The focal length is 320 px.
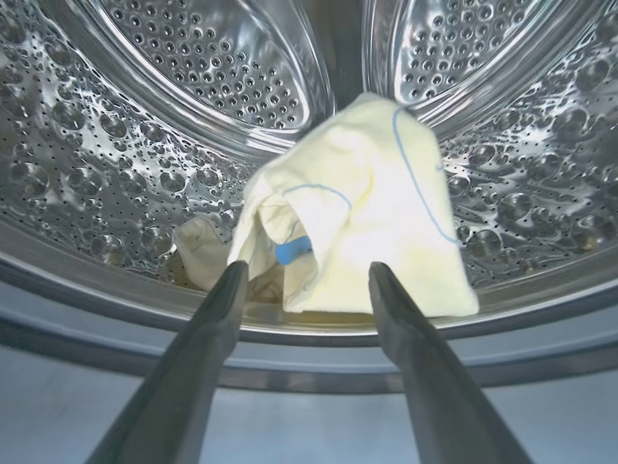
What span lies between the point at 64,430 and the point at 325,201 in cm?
14.4

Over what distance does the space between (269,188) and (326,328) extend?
9.8cm

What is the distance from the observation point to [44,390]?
130mm

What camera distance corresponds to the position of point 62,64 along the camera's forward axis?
0.25m

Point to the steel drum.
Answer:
(91, 162)

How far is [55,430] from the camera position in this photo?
0.410 feet

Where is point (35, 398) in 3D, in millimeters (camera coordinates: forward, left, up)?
(126, 112, -68)

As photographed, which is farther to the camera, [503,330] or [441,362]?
[503,330]

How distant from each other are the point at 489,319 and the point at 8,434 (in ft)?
0.72

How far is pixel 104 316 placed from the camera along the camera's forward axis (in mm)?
163

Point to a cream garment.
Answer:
(361,212)

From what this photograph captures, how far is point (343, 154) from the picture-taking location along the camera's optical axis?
15.3cm

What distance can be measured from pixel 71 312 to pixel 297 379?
12.2 centimetres

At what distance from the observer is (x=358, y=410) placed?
0.17 m

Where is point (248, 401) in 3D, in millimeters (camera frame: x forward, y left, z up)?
(172, 33, -91)

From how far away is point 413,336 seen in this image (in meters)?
0.08

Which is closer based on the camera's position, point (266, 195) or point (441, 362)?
point (441, 362)

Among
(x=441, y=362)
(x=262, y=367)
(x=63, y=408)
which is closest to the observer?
(x=441, y=362)

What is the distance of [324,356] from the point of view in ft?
0.62
